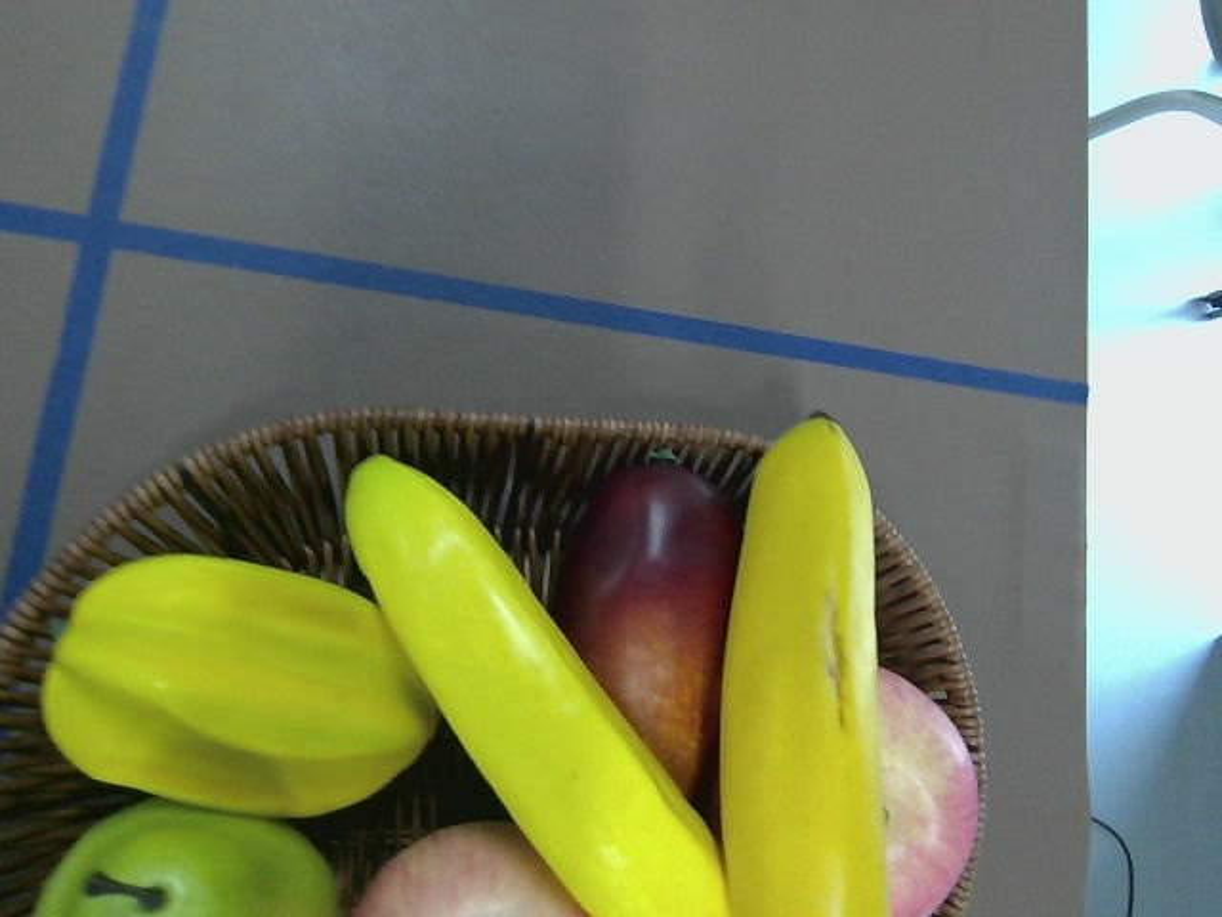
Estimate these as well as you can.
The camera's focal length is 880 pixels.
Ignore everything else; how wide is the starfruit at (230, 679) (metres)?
0.057 m
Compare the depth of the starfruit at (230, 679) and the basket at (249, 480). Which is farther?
My answer is the basket.
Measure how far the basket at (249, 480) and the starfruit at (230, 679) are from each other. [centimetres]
About 6.4 cm apart.
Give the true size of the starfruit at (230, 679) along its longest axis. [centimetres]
About 9.0 cm.
